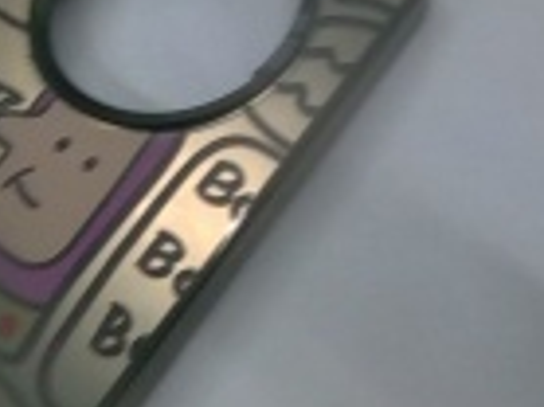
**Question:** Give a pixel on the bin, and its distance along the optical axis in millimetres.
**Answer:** I'd need a view that shows the bin, and this one doesn't.

